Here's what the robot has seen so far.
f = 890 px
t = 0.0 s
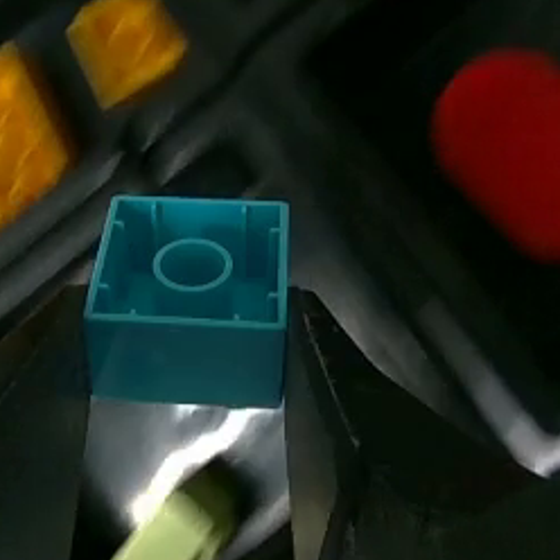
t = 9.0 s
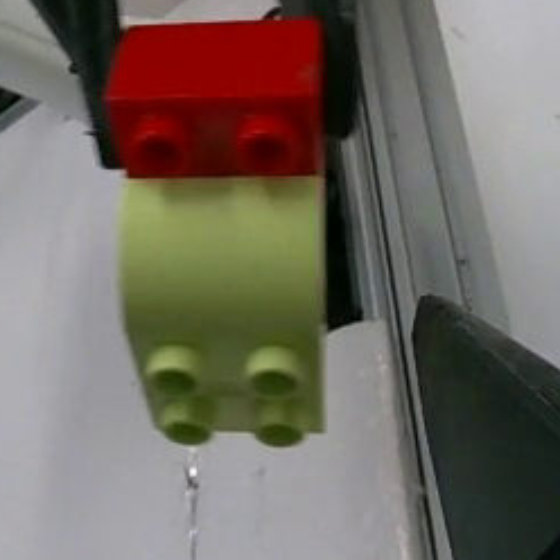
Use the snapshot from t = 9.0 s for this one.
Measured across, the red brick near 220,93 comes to 3.2 cm.
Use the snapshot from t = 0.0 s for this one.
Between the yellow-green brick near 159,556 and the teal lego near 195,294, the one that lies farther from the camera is the yellow-green brick.
